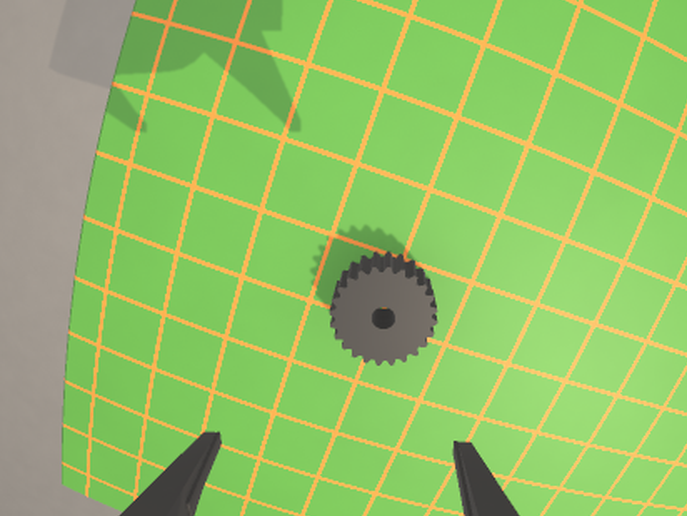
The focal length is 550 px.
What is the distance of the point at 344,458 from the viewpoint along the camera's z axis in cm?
28.3

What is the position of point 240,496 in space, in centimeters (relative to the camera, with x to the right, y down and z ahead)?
(-6.2, 14.0, 29.8)

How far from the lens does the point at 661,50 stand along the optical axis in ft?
0.674

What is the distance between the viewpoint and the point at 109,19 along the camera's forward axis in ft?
3.388

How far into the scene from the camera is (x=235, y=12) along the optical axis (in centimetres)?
21.8

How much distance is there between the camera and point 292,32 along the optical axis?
0.719ft

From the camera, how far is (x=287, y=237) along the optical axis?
9.73 inches

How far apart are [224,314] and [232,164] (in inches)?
2.89

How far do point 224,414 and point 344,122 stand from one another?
6.45 inches

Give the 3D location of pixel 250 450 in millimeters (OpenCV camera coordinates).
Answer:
(-52, 106, 286)

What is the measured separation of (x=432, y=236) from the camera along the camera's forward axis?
241 mm

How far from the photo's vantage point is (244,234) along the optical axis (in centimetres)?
24.8
